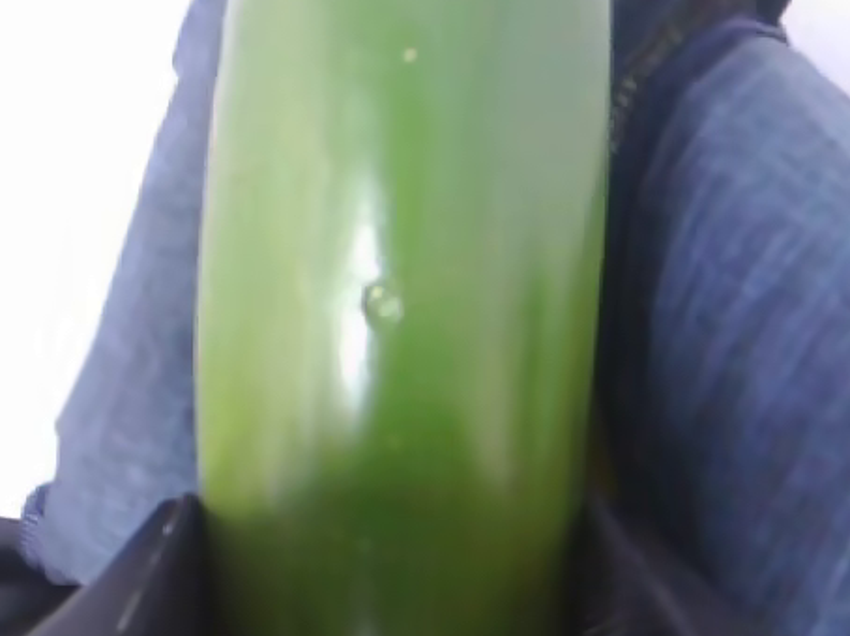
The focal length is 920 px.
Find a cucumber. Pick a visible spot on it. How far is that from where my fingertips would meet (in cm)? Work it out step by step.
Where the fingertips would meet: pixel (392, 565), depth ~ 12.1 cm
Cucumber: pixel (403, 227), depth ~ 9.1 cm
Forward = object depth - fingertip depth = 9.1 - 12.1 = -3.0 cm
Right of the fingertips ~ 0.1 cm
Down from the fingertips ~ -4.0 cm
Distance = sqrt(forward**2 + right**2 + down**2) = sqrt((-3.0)**2 + 0.1**2 + (-4.0)**2) = 5.0 cm
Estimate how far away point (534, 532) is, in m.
0.102
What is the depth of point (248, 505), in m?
0.102
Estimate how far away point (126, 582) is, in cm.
9.4
